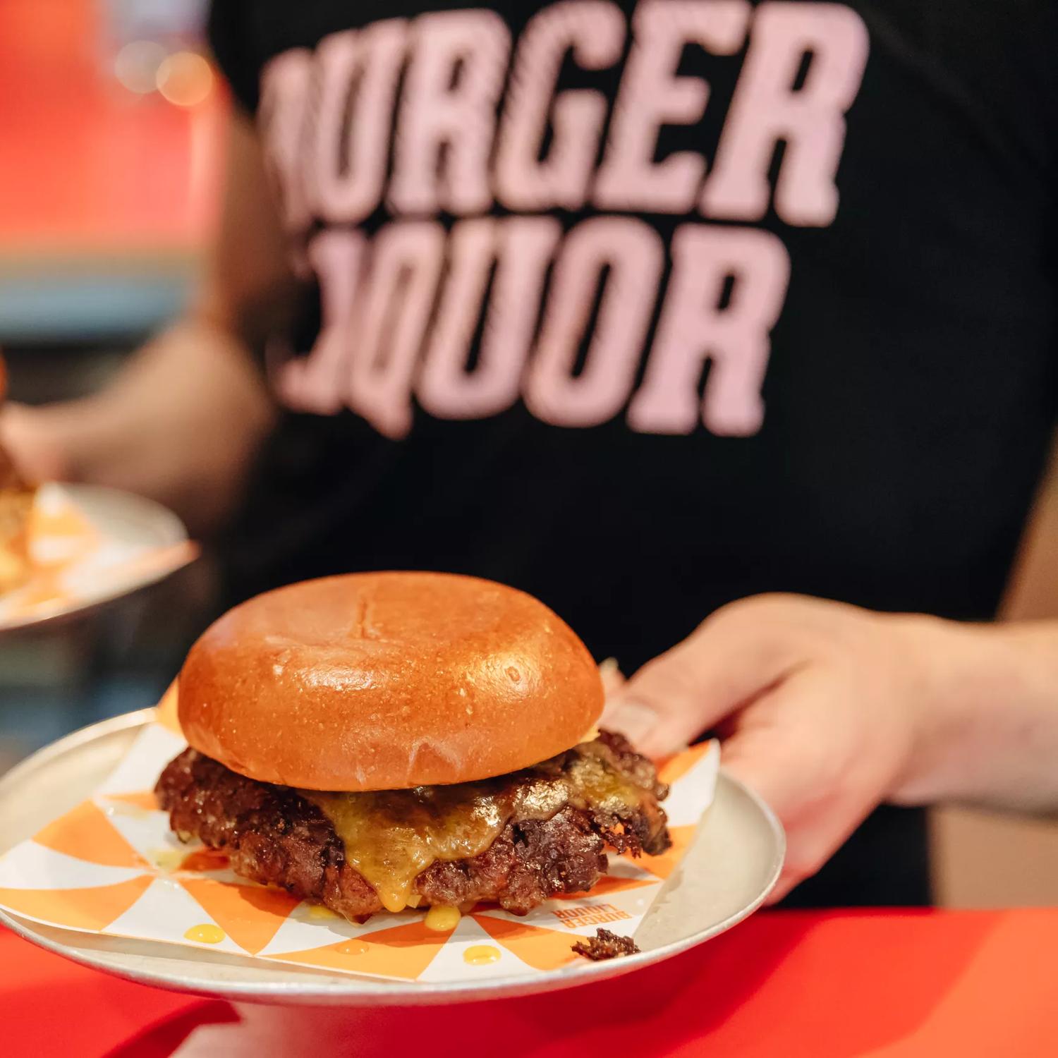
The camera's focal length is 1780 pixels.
(1) camera to the burger located at x=406, y=746 distance pls
Measure in cm.
Solution: 43.1
(2) I need the actual distance from the burger located at x=406, y=746 to the smashed beef patty located at x=499, y=875, not the on-screen one. Measure in cm.
Solution: 4.0
(3) Does the smashed beef patty fall at a range of less than 20 centimetres from the camera?
Solution: No.
(4) What's the depth to the top bun located at x=388, y=685? Measure in cm.
Solution: 43.6
(5) Could you figure out which of the surface at x=689, y=804 and the surface at x=446, y=70 is farther away?
Solution: surface at x=446, y=70
(6) How far does the surface at x=590, y=257 lie from the point of view of this shot? Measure in cm.
Solution: 62.2
(7) Work out how far the surface at x=408, y=123 is from the camera's viewpoint. Measure in cm.
Solution: 65.7
(8) Using depth, how far is the top bun located at x=388, y=685 from the surface at x=590, y=257? Measure in cm.
Solution: 23.5
